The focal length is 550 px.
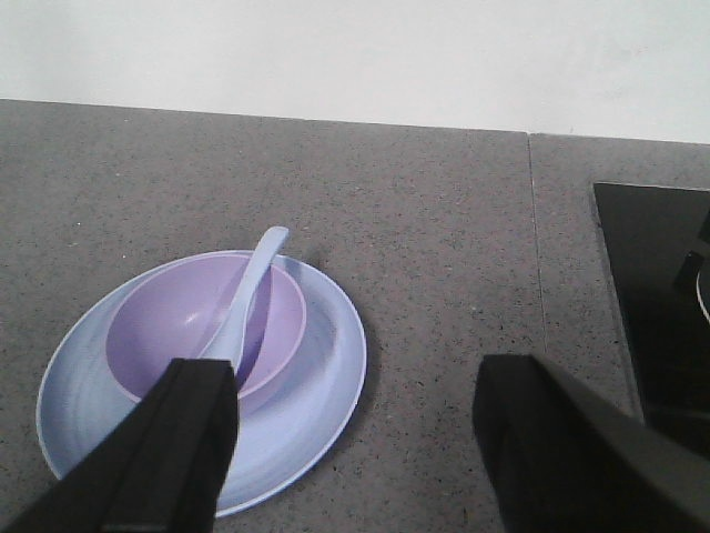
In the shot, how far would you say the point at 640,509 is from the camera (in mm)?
68

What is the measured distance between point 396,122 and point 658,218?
1.036 ft

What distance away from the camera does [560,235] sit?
522 mm

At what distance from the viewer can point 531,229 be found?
0.530 metres

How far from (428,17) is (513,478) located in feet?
1.932

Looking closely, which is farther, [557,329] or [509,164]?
[509,164]

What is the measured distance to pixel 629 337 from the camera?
42.6 cm

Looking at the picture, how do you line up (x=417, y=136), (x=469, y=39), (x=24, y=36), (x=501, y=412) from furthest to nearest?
1. (x=24, y=36)
2. (x=417, y=136)
3. (x=469, y=39)
4. (x=501, y=412)

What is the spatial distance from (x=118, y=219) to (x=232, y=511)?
13.96 inches

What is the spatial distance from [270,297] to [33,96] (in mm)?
579

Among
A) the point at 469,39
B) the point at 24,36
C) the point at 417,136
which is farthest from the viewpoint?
the point at 24,36

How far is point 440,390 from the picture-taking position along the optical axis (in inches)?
15.68

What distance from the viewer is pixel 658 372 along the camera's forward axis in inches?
15.75

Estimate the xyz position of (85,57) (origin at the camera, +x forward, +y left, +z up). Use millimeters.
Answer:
(716, 348, 252)

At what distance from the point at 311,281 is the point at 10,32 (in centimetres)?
57.6

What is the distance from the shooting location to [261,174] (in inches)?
24.38

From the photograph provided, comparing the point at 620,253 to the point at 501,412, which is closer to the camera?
the point at 501,412

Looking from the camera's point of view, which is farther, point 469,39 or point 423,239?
point 469,39

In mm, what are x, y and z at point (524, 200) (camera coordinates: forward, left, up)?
(565, -174, 53)

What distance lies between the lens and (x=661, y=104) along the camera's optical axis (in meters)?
0.616

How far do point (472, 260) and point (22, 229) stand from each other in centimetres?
44.7

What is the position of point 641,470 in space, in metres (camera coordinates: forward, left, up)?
(0.073, -0.038, -0.029)

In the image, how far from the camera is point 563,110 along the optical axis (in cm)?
64.1
